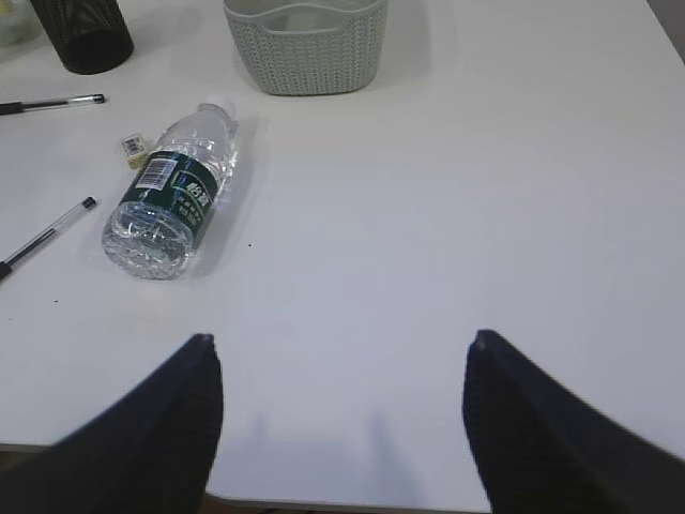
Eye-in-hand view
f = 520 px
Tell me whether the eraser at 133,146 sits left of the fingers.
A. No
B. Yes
B. Yes
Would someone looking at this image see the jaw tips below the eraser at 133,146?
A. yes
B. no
A. yes
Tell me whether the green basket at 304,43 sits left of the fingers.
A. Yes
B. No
A. Yes
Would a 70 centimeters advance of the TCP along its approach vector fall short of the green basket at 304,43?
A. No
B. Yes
A. No
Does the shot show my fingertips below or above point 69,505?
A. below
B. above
B. above
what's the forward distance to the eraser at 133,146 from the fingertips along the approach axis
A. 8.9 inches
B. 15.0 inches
B. 15.0 inches
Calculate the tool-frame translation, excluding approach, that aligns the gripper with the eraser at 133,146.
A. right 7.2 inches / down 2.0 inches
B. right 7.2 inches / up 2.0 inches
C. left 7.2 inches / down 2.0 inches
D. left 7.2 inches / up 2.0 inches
C. left 7.2 inches / down 2.0 inches
